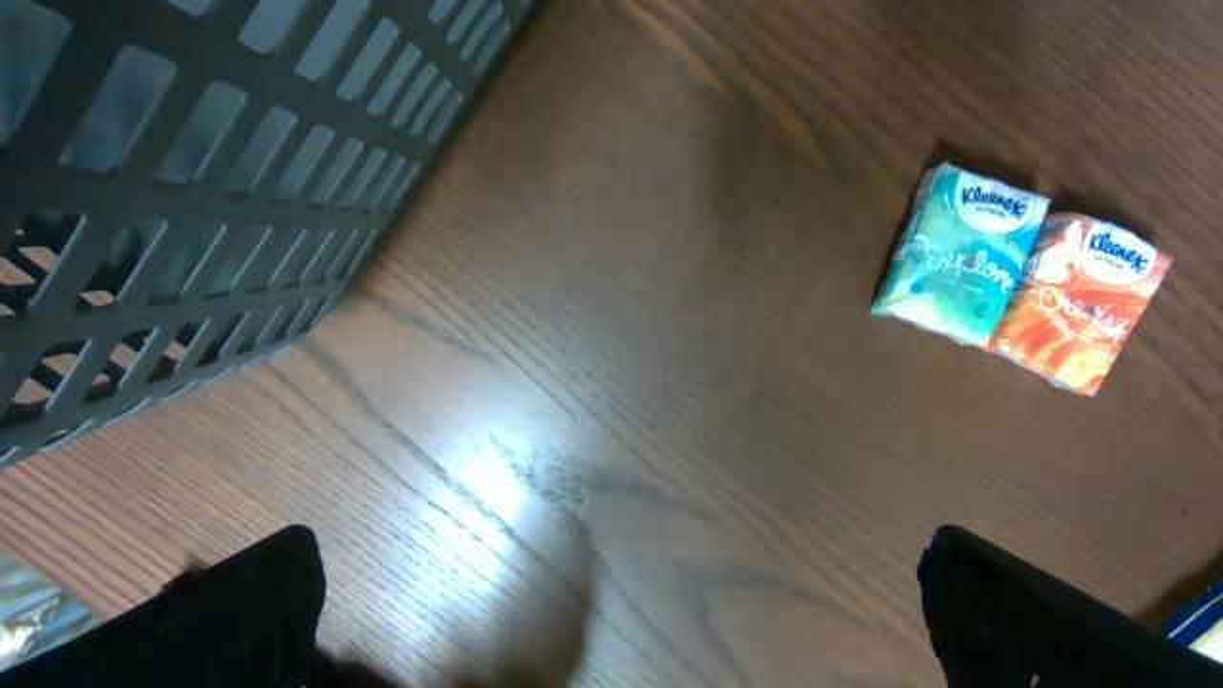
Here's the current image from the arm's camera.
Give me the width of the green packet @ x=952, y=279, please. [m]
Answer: Roughly 0.054 meters
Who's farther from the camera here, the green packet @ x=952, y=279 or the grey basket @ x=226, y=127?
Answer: The green packet
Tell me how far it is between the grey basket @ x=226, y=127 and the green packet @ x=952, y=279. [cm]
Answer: Roughly 28.4 centimeters
